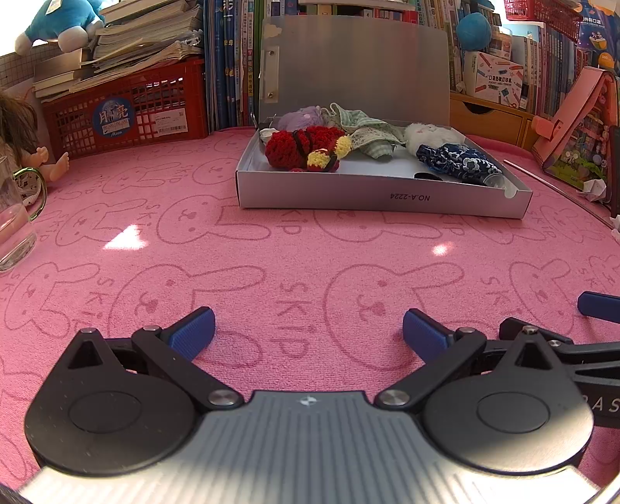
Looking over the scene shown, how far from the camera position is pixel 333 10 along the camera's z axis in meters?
0.376

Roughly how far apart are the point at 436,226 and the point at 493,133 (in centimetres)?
39.7

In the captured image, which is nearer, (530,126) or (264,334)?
(264,334)

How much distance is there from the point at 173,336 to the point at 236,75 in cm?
44.8

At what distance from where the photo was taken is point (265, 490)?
3.5 centimetres

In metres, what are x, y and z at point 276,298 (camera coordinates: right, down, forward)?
(-0.020, 0.033, 0.172)

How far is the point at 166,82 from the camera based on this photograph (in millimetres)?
386

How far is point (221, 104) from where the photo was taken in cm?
43.8

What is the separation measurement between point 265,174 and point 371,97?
296mm

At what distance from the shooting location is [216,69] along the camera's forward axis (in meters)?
0.398

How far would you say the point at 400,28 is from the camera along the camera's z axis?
0.370 meters

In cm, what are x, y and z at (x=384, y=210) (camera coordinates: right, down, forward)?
(6.7, -3.0, 25.2)

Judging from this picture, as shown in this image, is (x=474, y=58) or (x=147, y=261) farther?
(x=474, y=58)

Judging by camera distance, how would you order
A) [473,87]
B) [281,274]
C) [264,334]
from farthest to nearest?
[473,87]
[281,274]
[264,334]

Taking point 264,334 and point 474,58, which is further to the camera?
point 474,58

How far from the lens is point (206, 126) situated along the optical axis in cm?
44.4

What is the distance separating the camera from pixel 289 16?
36.9cm

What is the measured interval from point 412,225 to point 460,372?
0.586 feet

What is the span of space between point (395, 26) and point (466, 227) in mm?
374

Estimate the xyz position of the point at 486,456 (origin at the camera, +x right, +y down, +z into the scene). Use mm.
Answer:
(33, 40, 36)

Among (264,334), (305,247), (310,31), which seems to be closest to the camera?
(264,334)

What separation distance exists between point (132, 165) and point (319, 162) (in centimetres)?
28.8

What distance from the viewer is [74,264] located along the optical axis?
187mm
